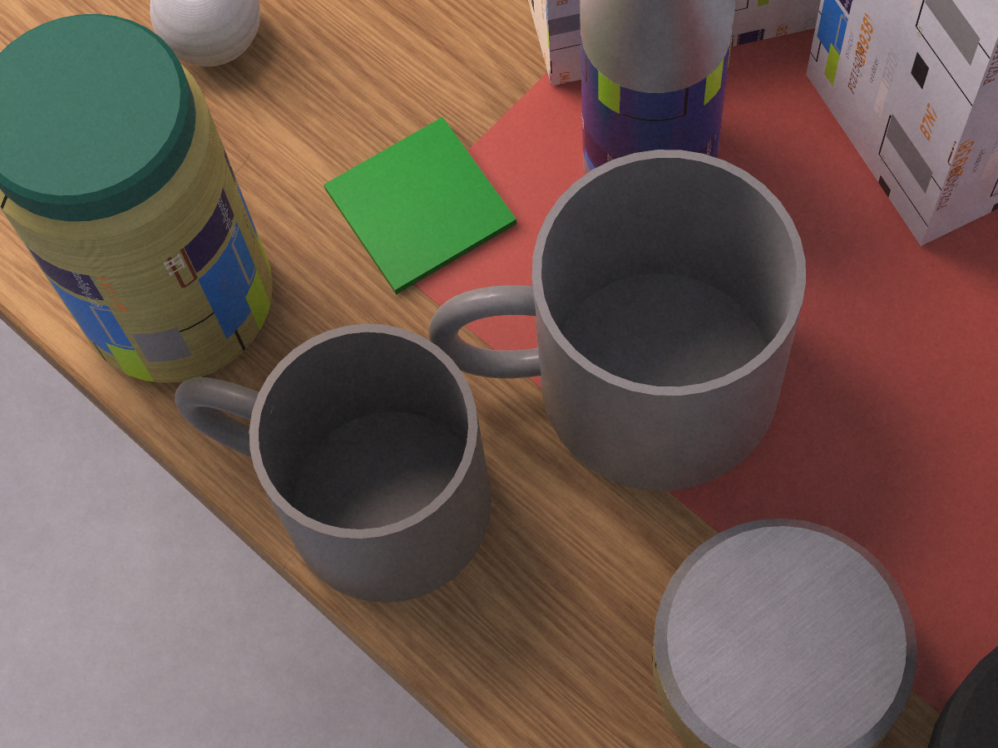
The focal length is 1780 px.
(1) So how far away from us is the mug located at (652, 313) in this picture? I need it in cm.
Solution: 65.7
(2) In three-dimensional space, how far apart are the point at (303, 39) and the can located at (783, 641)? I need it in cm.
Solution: 31.2
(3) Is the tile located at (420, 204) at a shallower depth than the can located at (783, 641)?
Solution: nope
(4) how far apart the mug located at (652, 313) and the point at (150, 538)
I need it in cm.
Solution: 85.9
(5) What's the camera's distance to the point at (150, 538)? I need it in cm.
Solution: 143.3
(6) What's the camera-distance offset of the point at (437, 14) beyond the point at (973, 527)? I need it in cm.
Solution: 9.4
